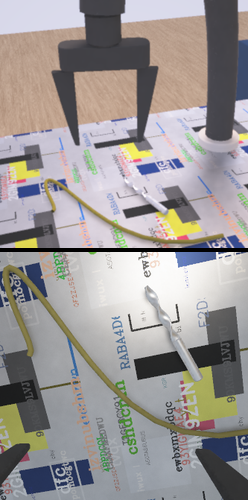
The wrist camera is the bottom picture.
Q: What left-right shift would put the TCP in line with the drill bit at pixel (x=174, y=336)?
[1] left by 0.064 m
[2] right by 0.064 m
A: [2]
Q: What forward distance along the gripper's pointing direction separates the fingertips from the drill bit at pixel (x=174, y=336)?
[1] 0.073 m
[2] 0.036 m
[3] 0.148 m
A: [3]
